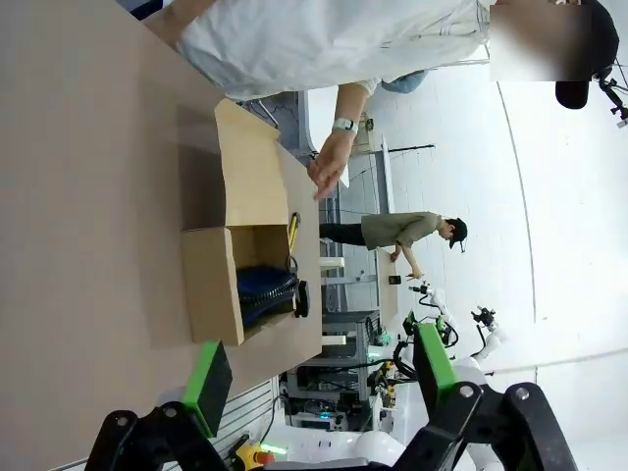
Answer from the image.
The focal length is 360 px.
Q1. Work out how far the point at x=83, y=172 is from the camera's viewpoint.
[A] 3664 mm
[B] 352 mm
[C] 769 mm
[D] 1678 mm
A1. [B]

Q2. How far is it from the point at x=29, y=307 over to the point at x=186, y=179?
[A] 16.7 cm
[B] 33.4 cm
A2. [B]

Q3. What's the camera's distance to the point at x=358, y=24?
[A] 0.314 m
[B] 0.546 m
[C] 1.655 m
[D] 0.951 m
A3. [B]

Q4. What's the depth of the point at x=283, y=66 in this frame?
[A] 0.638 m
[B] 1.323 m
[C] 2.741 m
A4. [A]

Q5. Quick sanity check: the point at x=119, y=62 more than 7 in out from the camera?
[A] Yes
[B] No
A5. [A]

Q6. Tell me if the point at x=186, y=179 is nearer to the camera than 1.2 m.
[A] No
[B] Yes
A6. [B]

